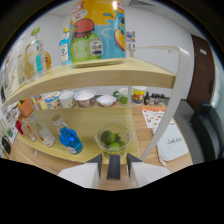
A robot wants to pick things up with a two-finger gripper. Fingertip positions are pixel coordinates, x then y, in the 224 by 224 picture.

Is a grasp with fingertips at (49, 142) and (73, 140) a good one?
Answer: No

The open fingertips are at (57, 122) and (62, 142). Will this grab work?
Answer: Yes

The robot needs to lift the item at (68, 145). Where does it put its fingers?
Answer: [[50, 131], [77, 128]]

